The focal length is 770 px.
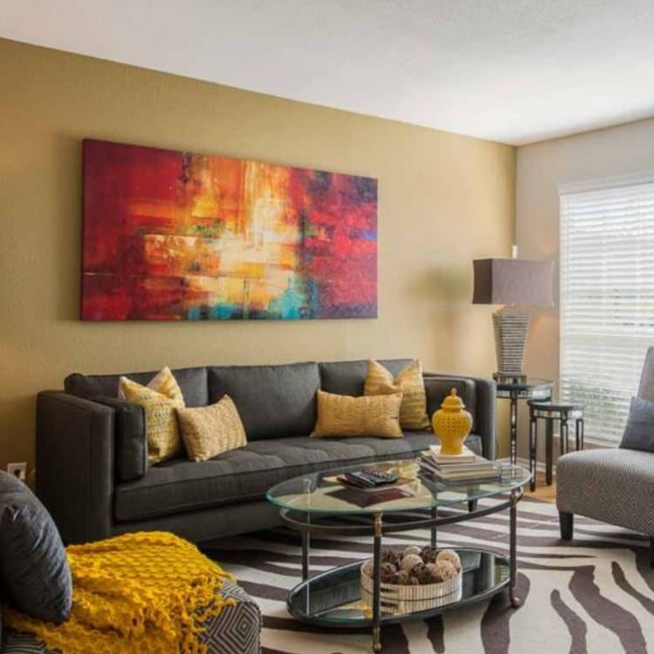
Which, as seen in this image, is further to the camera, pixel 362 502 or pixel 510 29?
pixel 510 29

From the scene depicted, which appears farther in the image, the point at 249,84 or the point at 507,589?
the point at 249,84

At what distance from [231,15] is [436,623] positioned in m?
2.68

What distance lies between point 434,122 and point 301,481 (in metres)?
3.04

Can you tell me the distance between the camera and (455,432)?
3.19 meters

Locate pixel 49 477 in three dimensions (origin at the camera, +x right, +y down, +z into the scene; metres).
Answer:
(-1.28, 0.69, 3.64)

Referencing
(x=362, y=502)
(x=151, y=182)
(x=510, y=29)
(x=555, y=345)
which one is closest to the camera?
(x=362, y=502)

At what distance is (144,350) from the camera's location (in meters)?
4.29

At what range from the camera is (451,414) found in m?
3.18

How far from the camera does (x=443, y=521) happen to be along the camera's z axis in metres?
2.89

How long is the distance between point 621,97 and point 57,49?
10.5ft

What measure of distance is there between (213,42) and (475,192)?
2.59 m

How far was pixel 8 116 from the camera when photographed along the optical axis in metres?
3.84

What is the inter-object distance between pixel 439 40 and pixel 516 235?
2.63 m

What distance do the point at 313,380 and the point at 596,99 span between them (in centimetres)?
241

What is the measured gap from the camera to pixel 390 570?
2.91m

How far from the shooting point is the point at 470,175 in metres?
5.67

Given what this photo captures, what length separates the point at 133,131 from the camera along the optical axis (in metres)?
4.21

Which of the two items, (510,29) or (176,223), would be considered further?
(176,223)

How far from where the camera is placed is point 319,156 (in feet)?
16.1

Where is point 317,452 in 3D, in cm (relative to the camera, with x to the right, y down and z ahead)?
(-5, 63, 392)

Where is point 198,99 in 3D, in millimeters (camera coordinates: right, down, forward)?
(-733, -1306, 4418)

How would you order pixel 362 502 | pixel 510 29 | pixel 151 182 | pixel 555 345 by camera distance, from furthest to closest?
pixel 555 345
pixel 151 182
pixel 510 29
pixel 362 502
